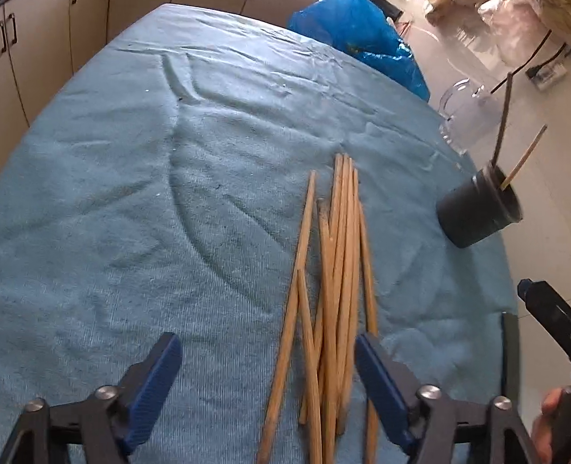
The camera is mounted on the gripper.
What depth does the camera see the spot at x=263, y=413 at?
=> Roughly 0.139 m from the viewpoint.
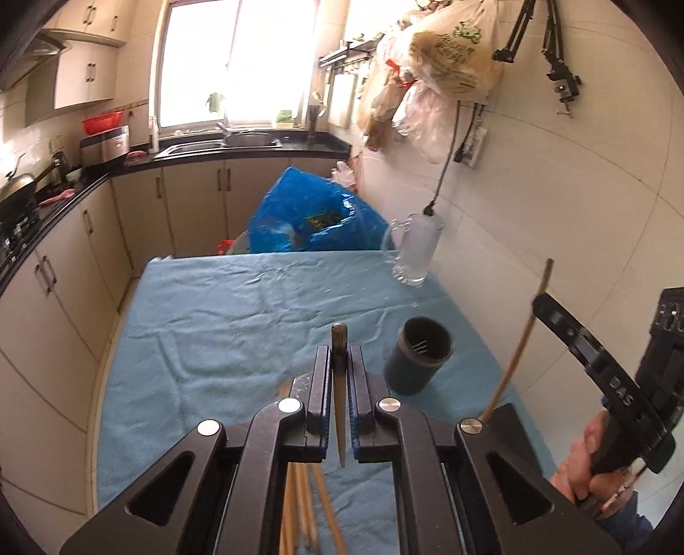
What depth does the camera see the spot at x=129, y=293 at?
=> Roughly 1.326 m from the viewpoint.
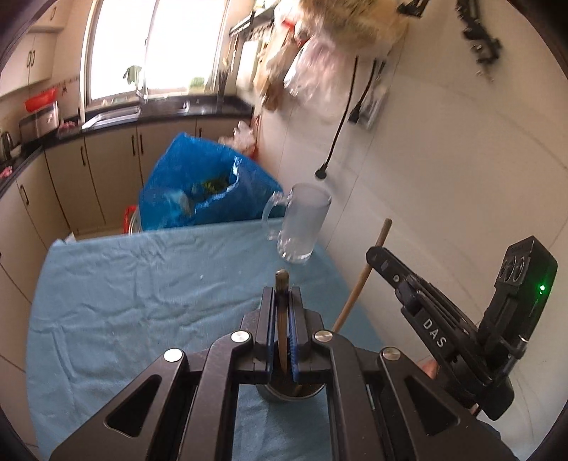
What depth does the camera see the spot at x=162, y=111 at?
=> Roughly 1.026 m from the viewpoint.
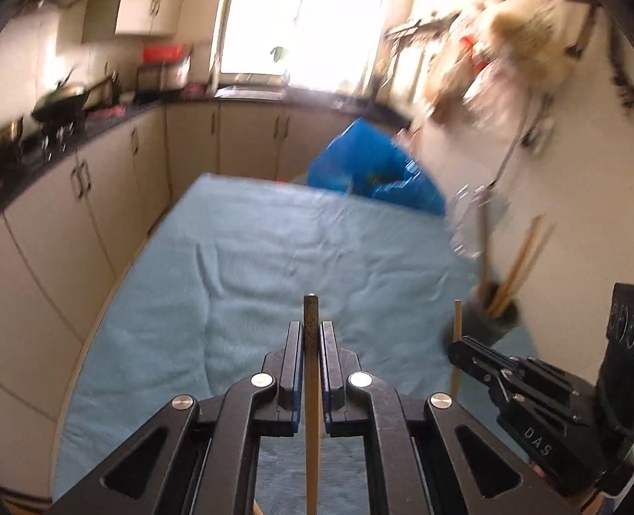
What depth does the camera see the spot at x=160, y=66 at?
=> Roughly 0.937 m from the viewpoint.
